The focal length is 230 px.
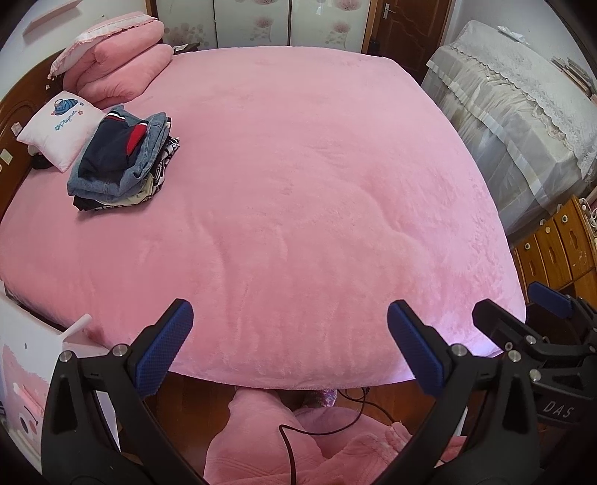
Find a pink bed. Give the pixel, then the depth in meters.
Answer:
(298,186), 0.584 meters

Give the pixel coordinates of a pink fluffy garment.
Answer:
(269,440)

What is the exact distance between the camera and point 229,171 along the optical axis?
2.011 ft

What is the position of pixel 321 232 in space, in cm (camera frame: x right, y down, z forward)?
(5.6, -2.8, 51.2)

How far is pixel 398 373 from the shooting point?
376 millimetres

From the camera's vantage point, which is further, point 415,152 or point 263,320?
point 415,152

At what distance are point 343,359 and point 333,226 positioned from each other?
0.289 meters

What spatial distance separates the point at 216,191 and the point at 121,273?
0.340m

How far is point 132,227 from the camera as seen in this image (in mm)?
521

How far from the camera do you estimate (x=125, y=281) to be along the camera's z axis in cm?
45.4

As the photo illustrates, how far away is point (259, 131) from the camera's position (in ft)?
2.309

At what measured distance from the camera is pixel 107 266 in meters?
0.468

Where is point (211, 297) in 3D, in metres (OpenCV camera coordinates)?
(-0.171, 0.106, 0.439)

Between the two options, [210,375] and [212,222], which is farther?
[212,222]

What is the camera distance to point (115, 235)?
1.669ft

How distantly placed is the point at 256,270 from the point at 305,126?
541mm

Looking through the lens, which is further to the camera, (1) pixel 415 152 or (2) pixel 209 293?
(1) pixel 415 152

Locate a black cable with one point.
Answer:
(288, 448)

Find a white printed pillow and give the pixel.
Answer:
(58, 126)

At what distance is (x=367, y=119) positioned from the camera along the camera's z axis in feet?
2.510

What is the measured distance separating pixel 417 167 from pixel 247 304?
64.3cm
